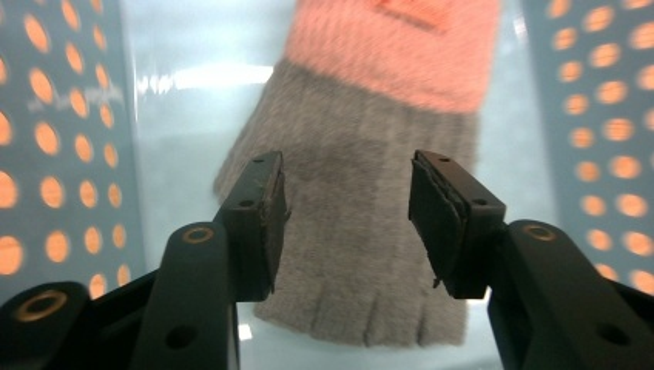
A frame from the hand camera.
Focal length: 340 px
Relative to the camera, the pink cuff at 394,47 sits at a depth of 156 mm.
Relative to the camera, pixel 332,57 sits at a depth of 154 mm.
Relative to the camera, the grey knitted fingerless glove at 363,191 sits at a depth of 148 mm.
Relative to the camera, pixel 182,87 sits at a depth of 150 mm.
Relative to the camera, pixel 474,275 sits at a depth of 80 mm.
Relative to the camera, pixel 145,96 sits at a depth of 147 mm.
